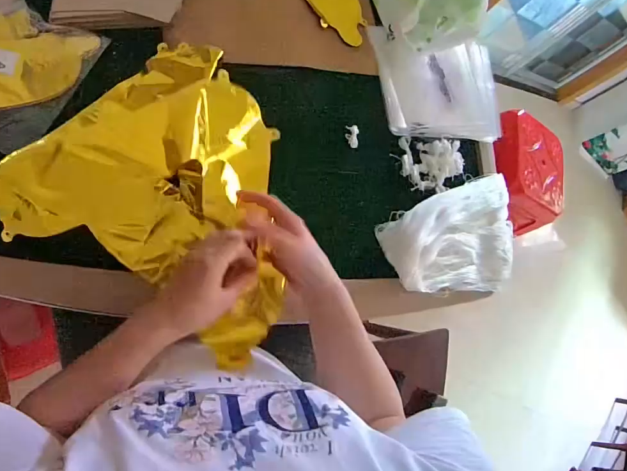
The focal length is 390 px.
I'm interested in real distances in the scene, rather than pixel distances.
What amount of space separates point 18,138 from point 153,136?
0.201m

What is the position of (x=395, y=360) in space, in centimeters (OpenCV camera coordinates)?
(22.7, 32.1, 97.4)

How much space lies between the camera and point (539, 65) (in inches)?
85.27

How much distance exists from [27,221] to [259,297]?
0.943 ft

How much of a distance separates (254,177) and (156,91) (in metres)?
0.172

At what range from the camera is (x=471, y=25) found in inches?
25.38

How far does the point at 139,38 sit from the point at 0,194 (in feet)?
0.997

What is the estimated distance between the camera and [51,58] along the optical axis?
0.416 m

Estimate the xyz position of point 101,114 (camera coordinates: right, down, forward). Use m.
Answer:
(-0.265, -0.152, 0.428)

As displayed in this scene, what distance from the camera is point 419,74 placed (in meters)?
0.660

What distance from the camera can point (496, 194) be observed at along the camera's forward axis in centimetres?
68.0

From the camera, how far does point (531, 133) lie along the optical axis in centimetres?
117.3

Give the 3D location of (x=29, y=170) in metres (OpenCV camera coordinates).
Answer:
(-0.327, -0.069, 0.364)

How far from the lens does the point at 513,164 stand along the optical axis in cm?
111.0

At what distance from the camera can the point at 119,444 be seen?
0.229 metres

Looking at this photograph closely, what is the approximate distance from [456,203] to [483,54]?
371 mm

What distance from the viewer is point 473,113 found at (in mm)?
685
